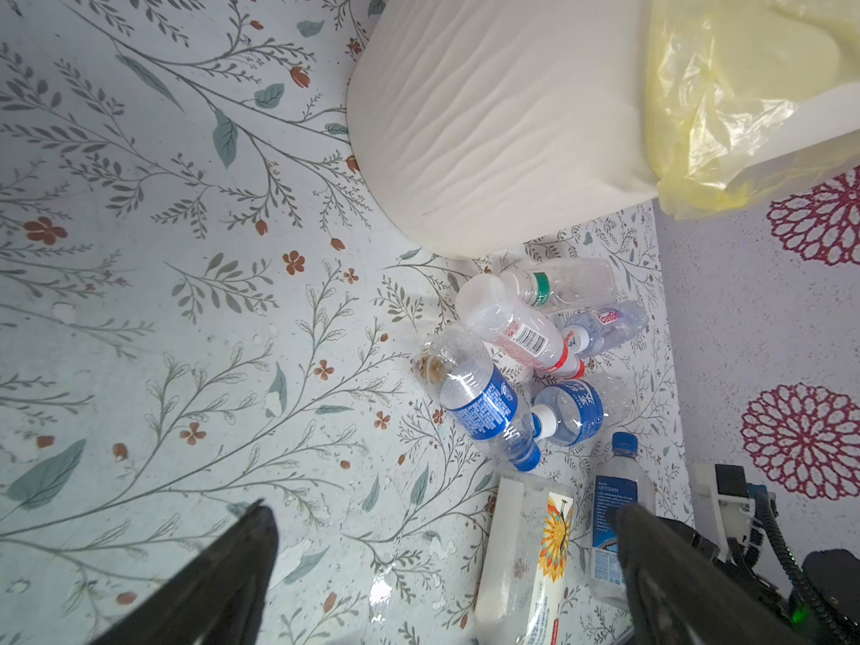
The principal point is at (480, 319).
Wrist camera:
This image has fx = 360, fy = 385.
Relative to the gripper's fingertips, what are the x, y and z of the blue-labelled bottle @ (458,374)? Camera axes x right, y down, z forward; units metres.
(0.006, -0.008, 0.204)
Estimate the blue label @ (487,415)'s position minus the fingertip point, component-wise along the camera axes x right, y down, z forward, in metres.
(0.031, 0.025, 0.212)
